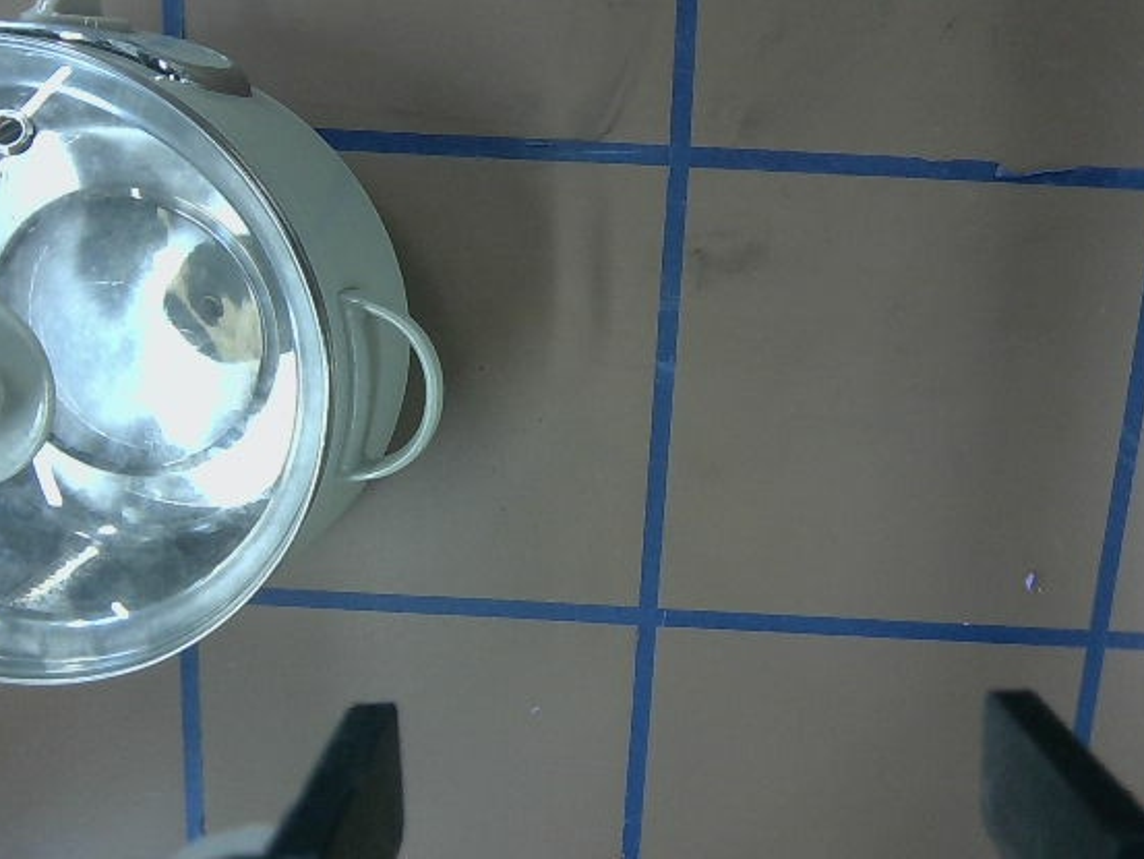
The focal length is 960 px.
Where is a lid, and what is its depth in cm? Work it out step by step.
Position in the image: (127, 288)
Edge pixels: (137, 67), (137, 665)
Size in pixels = 665 - 67 = 598 px
Physical size ≈ 22.6 cm
Distance from the camera = focal length · physical size / size in pixels = 960 · 22.6 / 598 = 36.3 cm
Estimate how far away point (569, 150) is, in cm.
46.3
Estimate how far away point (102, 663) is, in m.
0.37
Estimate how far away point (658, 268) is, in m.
0.47
